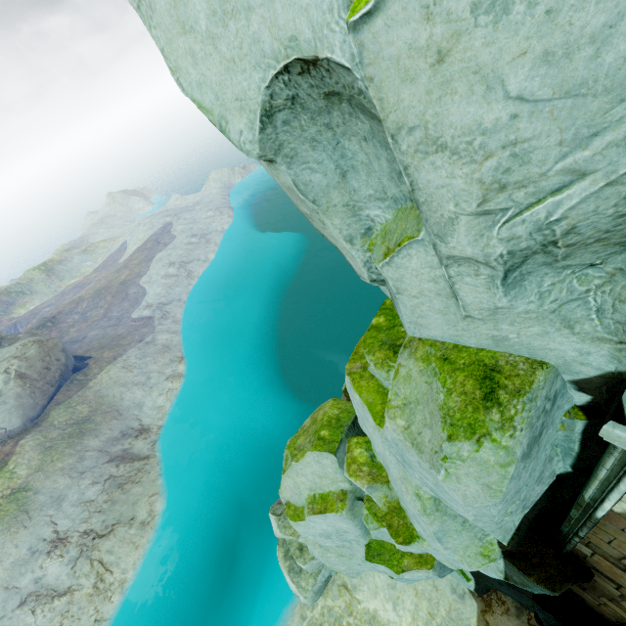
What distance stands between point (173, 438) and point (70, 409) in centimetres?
841

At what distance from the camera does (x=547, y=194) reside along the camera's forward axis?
1.67m

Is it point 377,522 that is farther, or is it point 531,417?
point 377,522

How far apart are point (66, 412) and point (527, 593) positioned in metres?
29.9

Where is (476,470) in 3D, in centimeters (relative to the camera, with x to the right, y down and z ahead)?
(175, 169, 334)

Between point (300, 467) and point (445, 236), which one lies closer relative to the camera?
point (445, 236)

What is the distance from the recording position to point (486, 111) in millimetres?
1427

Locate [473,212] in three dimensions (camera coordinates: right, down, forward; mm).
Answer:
(961, -599, 1869)

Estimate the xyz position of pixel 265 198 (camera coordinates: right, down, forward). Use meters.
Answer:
(-10.02, -24.28, 66.12)

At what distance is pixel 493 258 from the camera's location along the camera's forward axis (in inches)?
84.4

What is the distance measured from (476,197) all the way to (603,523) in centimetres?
477

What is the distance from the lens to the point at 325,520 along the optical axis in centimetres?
1009

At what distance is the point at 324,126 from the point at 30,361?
106 ft

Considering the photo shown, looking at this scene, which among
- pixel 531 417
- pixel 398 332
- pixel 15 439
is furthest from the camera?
pixel 15 439

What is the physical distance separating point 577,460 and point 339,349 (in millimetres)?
32897

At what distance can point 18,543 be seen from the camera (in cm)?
1836

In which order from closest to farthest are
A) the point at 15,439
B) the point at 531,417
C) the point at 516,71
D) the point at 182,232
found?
the point at 516,71
the point at 531,417
the point at 15,439
the point at 182,232

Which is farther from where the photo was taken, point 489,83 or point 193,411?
point 193,411

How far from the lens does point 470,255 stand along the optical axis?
2.19 metres

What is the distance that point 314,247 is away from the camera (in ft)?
149

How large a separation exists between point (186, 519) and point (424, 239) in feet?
81.5

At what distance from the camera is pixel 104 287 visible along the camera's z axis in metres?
42.7

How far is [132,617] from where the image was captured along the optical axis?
17.8 metres
